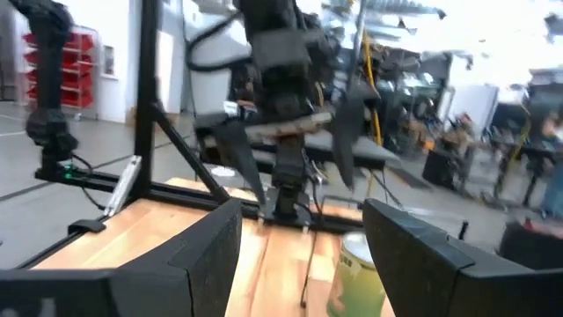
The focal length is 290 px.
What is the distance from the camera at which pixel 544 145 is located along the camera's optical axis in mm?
3424

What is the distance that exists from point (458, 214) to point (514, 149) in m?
1.27

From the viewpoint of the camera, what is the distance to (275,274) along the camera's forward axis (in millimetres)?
500

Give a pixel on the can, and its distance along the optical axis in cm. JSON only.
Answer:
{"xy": [356, 273], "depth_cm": 32.8}

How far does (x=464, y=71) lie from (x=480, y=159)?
4.332 ft

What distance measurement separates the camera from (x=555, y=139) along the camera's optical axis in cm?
346.2

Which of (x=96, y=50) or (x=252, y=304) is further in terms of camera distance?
(x=96, y=50)

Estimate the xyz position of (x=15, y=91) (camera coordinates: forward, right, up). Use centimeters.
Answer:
(393.7, -368.7, 96.4)

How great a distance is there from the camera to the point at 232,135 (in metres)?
0.26

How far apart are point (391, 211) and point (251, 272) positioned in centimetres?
44.7

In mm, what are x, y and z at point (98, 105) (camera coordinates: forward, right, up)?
(4886, -3139, 951)

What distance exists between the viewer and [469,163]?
12.645ft

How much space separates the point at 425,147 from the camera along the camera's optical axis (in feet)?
14.41

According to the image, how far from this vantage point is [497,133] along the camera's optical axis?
3619 mm

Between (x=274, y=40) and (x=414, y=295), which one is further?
(x=274, y=40)

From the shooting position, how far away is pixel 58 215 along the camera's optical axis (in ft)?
6.99

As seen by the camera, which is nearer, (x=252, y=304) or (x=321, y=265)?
(x=252, y=304)

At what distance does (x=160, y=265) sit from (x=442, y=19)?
5111 mm
